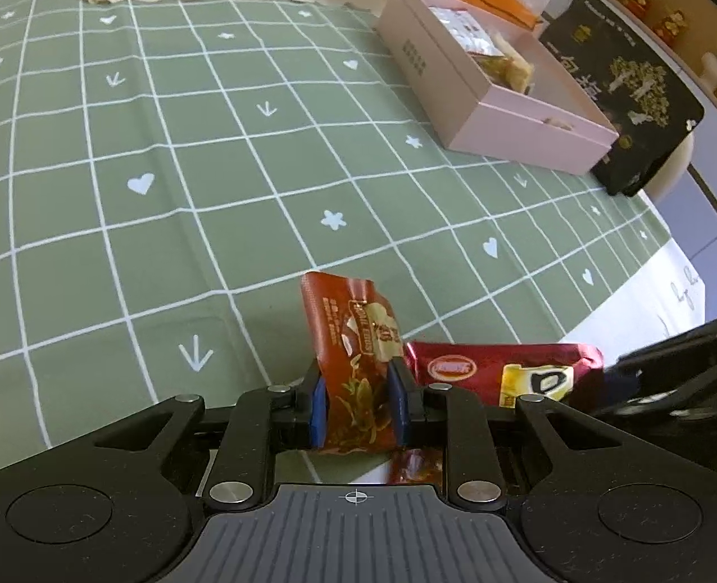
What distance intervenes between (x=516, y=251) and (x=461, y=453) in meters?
0.234

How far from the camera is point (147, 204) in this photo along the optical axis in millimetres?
187

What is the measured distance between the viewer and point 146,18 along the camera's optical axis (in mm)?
263

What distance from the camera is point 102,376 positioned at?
14.1cm

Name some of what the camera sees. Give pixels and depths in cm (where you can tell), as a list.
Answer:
- pink box (494,87): 26.3 cm
- black bag (627,87): 36.8 cm
- red-brown snack packet (353,347): 14.3 cm
- green checked tablecloth (128,150): 19.7 cm
- crimson snack packet (499,366)

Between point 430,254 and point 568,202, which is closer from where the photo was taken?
point 430,254

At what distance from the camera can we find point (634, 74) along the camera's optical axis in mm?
355

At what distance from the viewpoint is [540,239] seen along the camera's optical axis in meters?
0.302

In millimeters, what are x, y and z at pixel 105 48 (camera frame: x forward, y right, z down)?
(228, -186, -175)

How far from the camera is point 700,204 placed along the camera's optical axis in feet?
2.814

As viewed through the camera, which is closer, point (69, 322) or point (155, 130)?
point (69, 322)

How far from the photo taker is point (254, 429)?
0.267ft

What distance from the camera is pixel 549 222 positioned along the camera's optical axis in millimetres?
318

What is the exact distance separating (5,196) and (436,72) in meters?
0.319

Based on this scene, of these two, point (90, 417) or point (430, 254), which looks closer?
point (90, 417)

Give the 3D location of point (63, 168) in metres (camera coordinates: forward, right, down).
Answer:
(0.175, -0.156, -0.063)

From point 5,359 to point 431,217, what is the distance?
0.244m

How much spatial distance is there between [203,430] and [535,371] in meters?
0.132
